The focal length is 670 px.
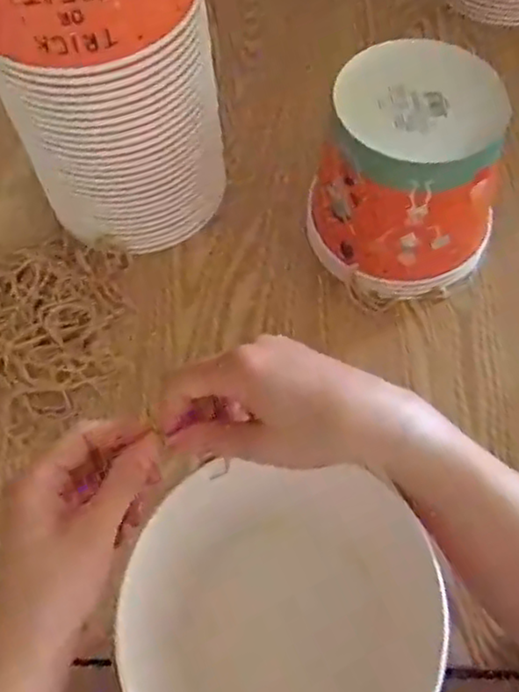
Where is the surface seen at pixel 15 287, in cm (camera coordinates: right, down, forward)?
(-20.2, -5.0, 56.9)

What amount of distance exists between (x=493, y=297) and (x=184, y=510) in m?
0.308

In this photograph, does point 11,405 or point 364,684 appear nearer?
point 364,684

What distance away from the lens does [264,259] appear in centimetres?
60.4

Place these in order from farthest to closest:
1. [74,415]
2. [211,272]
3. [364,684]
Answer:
[211,272]
[74,415]
[364,684]

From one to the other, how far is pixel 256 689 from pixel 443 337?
0.951 feet

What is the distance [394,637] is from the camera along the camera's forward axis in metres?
0.464

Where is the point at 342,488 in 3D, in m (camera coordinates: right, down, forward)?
(0.058, 0.097, 0.479)

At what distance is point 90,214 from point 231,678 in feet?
1.175

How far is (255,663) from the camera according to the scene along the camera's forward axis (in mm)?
473

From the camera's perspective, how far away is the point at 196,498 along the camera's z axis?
49.0 centimetres

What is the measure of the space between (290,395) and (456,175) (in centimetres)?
22.3

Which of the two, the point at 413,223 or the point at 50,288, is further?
the point at 50,288

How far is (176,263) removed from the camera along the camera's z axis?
60.1cm

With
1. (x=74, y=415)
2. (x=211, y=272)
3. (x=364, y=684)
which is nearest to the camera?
(x=364, y=684)

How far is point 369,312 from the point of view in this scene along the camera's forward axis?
1.870ft

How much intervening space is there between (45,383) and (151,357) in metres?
0.083

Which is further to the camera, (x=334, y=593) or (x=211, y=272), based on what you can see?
(x=211, y=272)

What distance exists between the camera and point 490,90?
48.4cm

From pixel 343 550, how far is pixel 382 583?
3.2 centimetres

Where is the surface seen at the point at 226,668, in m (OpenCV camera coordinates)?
(-0.021, 0.208, 0.472)

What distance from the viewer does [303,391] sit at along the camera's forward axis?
0.341m

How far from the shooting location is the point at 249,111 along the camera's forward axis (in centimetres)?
70.1
